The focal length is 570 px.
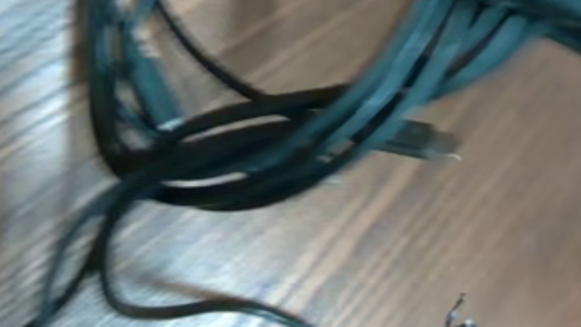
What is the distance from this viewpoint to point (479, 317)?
32.3 cm

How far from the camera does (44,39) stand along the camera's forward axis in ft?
0.616

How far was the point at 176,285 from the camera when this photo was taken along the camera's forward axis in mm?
226

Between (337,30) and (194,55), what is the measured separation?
0.222 ft

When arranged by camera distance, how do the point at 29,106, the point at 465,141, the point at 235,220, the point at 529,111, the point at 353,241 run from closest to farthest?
the point at 29,106, the point at 235,220, the point at 353,241, the point at 465,141, the point at 529,111

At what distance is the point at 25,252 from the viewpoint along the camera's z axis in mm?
193

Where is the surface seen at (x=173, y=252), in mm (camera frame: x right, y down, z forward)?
(-46, 35, 223)

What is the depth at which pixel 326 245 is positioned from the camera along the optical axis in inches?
10.32

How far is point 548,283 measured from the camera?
350mm

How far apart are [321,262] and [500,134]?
0.124 metres

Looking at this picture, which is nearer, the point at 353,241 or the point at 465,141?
the point at 353,241

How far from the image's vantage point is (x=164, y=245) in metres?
0.221

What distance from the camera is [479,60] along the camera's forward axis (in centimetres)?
13.9

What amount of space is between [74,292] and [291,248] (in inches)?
3.67

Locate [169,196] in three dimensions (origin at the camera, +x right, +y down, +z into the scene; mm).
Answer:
(-47, 13, 218)

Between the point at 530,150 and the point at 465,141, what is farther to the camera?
the point at 530,150

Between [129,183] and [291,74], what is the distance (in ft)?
0.267

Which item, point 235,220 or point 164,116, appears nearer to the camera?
point 164,116

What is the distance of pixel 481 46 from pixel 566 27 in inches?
0.71

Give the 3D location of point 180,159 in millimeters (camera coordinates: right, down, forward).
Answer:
(-42, -2, 214)

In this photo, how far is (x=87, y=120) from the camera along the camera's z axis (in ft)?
0.653

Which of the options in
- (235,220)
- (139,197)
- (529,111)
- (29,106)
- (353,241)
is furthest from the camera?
(529,111)
